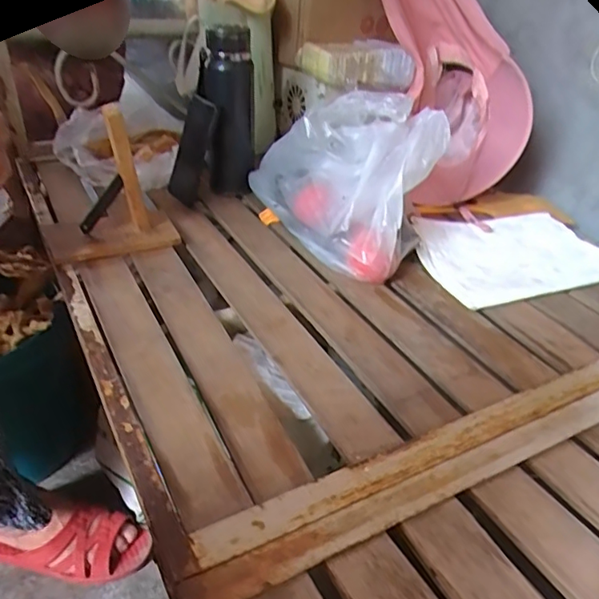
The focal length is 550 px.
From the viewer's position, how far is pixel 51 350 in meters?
0.753

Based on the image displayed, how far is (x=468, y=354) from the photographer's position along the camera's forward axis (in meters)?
0.649

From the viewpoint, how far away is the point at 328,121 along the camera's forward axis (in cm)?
80.5

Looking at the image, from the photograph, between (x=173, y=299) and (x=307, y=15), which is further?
(x=307, y=15)

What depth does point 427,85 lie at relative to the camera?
42.48 inches

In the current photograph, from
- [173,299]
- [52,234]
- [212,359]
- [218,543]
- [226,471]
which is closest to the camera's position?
[218,543]

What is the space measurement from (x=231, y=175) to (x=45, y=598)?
2.342ft

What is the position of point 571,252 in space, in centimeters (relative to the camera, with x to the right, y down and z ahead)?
(41.8, -7.2, 84.8)

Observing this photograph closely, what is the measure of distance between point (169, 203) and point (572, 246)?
0.653 metres

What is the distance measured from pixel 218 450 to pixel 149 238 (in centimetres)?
38.6

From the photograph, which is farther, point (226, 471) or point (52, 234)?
point (52, 234)

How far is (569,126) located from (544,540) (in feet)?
2.758

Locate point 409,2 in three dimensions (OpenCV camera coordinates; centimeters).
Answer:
(20.5, -55.5, 102.8)

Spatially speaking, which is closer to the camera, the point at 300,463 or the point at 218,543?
the point at 218,543

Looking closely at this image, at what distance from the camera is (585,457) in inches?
20.59

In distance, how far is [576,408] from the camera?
57.9 centimetres

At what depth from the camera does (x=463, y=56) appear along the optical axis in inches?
42.22

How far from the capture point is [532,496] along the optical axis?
1.584 feet

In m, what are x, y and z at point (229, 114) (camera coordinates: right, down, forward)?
(-0.122, -0.322, 0.957)

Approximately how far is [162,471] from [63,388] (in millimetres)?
398

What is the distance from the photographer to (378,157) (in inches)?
29.22

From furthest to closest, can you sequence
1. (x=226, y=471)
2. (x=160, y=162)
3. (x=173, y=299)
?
(x=160, y=162) > (x=173, y=299) > (x=226, y=471)

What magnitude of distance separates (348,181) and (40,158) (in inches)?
25.06
